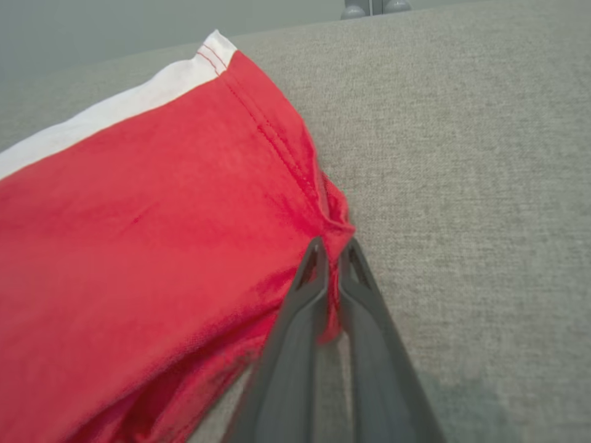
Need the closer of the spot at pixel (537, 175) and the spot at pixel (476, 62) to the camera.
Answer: spot at pixel (537, 175)
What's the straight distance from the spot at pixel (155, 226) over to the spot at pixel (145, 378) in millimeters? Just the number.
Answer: 55
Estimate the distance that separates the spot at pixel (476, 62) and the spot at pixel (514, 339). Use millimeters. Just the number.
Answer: 134
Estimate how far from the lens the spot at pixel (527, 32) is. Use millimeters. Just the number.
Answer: 149
